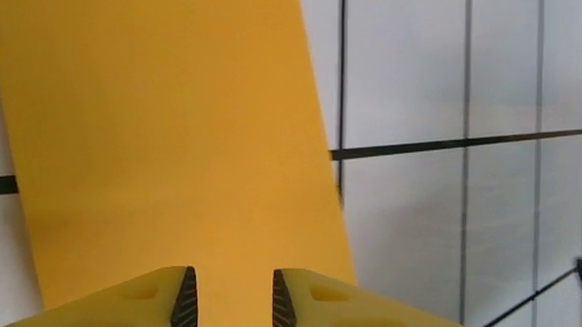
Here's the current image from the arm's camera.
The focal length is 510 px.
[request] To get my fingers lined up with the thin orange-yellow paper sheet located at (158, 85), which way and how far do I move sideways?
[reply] 0.8 in left.
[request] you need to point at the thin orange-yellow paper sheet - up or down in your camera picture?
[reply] Up.
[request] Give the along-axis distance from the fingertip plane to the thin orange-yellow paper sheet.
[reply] 2.0 in.
